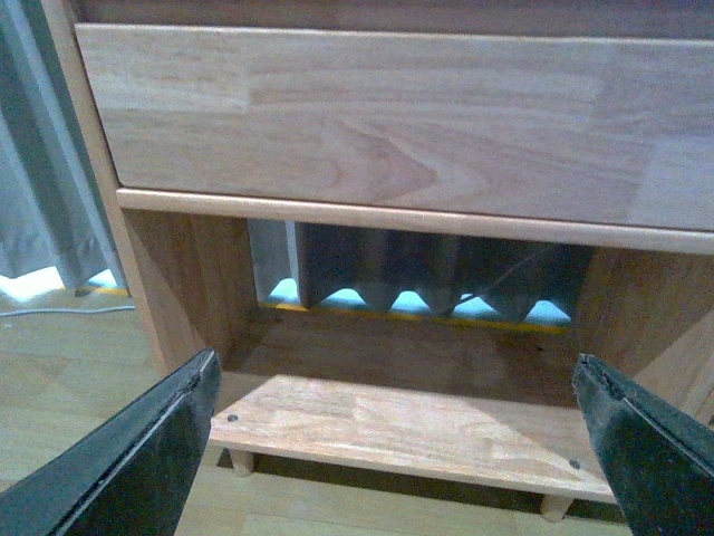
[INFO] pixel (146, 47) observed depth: 12.9 in.
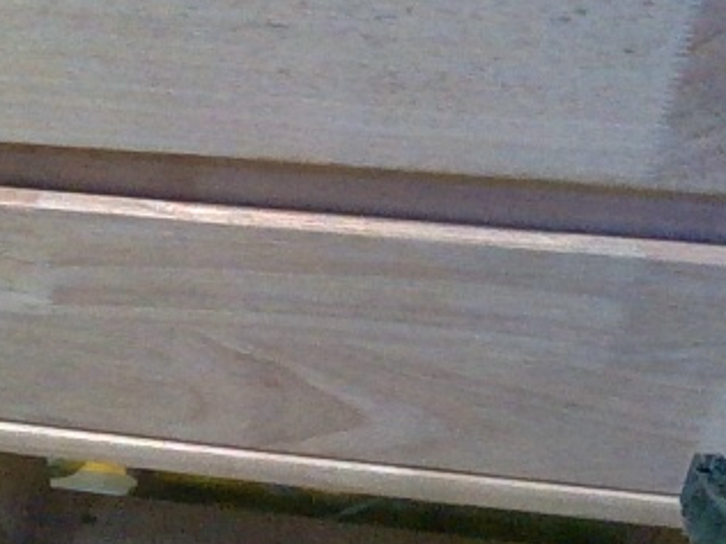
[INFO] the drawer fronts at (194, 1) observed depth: 13.2 in.
